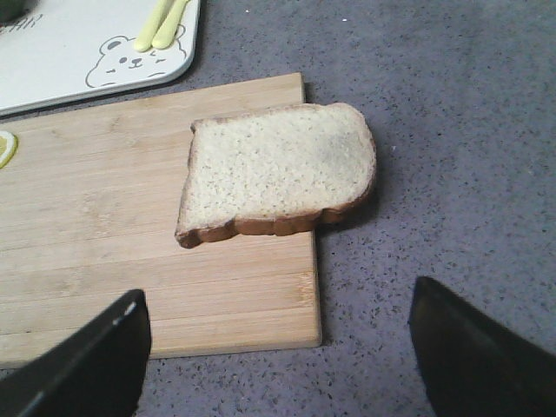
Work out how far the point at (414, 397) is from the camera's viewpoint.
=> 22.9 centimetres
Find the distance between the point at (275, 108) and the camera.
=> 36.0 centimetres
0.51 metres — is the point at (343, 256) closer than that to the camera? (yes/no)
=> yes
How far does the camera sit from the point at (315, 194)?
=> 28.0 centimetres
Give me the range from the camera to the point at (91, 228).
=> 32.6 centimetres
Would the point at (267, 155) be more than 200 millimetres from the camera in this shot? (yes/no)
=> yes
